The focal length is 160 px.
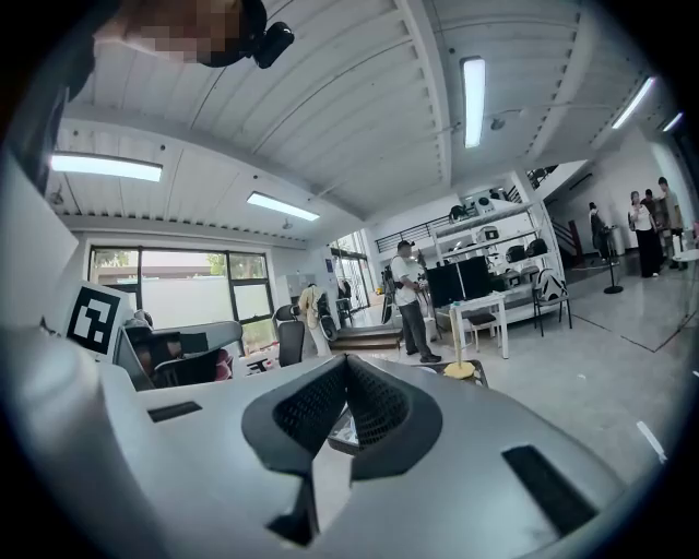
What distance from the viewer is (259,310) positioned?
3.32m

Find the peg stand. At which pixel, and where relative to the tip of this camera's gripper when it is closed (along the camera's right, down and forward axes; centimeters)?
[459,370], offset (56.7, 43.5, 57.8)

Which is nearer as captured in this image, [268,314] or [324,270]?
[268,314]

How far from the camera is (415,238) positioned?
7.12 m

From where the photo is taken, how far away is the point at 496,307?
6.420 feet

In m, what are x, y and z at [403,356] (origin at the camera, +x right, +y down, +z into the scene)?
(0.842, 1.274, 2.375)

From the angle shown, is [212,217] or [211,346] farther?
[212,217]

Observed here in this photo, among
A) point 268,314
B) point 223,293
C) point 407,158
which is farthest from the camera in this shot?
point 268,314

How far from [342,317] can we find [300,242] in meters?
2.46

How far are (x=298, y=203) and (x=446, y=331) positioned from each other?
358.4 cm

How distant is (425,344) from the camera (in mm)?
2036

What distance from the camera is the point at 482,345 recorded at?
1.83m

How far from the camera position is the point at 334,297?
4.89m

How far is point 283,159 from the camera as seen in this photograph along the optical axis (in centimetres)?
164.2

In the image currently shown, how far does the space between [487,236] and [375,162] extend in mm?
2104

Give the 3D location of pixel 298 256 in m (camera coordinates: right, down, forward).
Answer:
(-1.364, -0.526, 4.240)

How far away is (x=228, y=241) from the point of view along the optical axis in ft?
9.11

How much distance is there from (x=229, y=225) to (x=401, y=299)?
3239mm
